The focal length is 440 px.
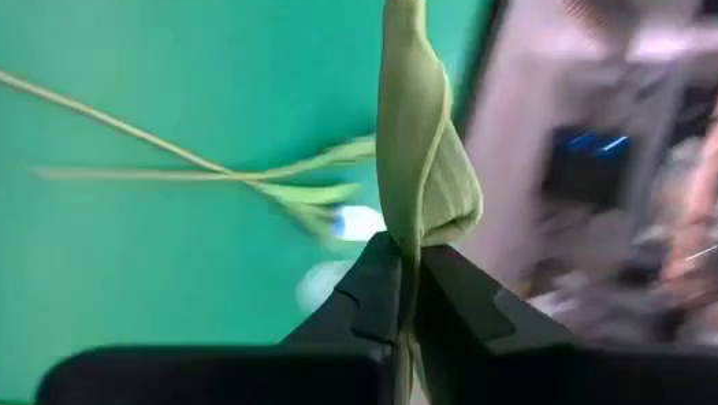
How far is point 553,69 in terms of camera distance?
2.690m

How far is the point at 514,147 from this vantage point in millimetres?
2560

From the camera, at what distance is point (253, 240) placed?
1.248 ft

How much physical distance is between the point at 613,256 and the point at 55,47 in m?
3.161

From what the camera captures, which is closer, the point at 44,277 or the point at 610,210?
the point at 44,277

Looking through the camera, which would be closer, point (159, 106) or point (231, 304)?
point (159, 106)

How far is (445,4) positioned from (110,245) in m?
0.411

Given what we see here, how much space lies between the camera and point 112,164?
0.284m

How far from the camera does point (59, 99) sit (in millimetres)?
254

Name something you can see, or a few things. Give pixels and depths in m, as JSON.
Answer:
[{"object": "leafy stem", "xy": [423, 173], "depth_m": 0.092}]

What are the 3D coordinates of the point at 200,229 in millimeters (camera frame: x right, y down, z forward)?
(-123, 20, 342)

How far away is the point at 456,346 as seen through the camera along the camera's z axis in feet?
0.237

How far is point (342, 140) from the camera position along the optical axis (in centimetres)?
42.2

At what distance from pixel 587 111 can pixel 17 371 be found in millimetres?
3612

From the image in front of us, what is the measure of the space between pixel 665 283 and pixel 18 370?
329.4cm

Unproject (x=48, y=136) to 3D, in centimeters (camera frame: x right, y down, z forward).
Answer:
(-18.3, -3.9, 25.6)

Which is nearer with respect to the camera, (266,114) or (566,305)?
(266,114)

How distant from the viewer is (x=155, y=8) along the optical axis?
277 mm
